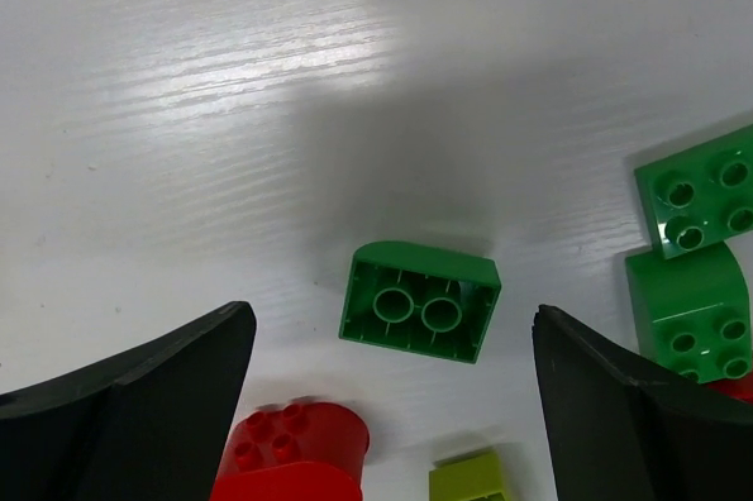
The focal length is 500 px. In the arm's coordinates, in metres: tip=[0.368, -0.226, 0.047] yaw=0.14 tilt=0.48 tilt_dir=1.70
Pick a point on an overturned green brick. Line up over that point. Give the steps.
Overturned green brick: at (420, 301)
Spot straight below the gripper: (386, 298)
Gap right in the image: about 0.012 m
Gap up in the image: about -0.003 m
Image right, in the arm's axes = (cos(yaw), sin(yaw)) = (cos(0.14), sin(0.14)) = (0.990, 0.140)
Image up, in the arm's axes = (-sin(yaw), cos(yaw)) = (-0.140, 0.990)
Move = gap right * image right + gap up * image up = 0.012 * (0.990, 0.140) + (-0.003) * (-0.140, 0.990) = (0.012, -0.001) m
New position = tip + move = (0.368, -0.226) + (0.012, -0.001) = (0.380, -0.227) m
Distance to move = sqrt(0.012^2 + (-0.001)^2) = 0.012 m
Already lined up (within 0.02 m)? 0.012 < 0.02, so yes
